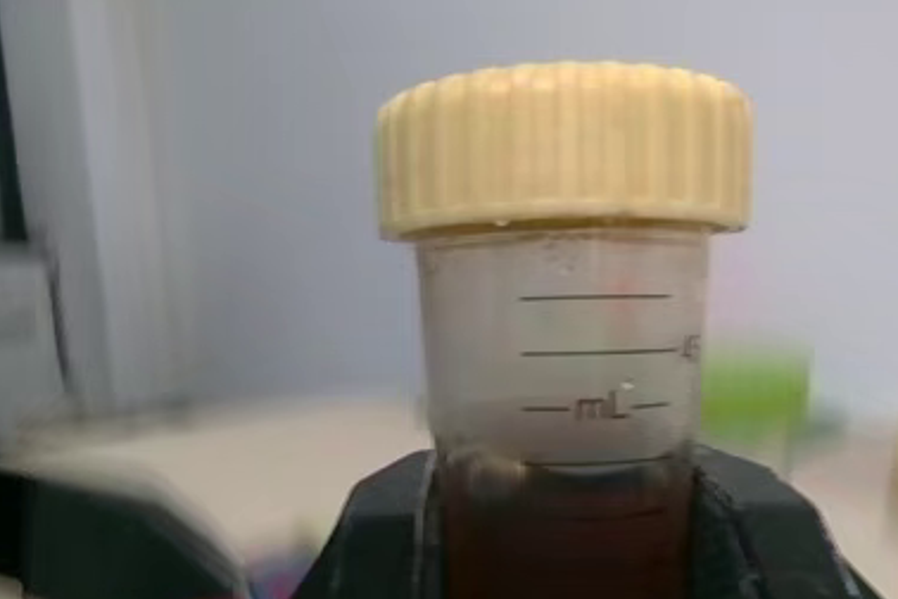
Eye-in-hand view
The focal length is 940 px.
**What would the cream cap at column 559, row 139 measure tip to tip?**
approximately 3.1 cm

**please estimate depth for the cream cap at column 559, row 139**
approximately 6.9 cm

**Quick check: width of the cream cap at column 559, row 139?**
approximately 1.1 cm

